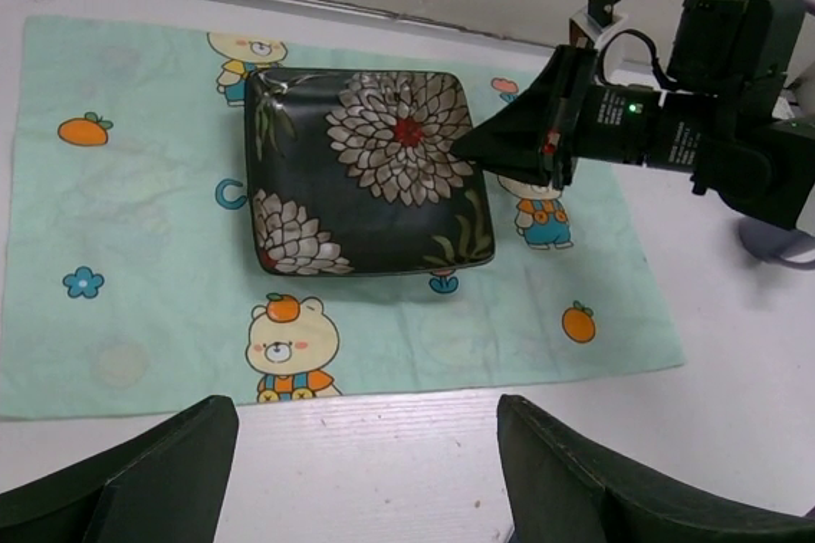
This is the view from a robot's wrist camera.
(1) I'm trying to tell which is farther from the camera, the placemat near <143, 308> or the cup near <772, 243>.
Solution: The cup.
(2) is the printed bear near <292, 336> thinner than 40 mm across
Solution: Nope.
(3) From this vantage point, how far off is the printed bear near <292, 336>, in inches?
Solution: 17 in.
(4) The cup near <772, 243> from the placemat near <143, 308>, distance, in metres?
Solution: 0.61 m.
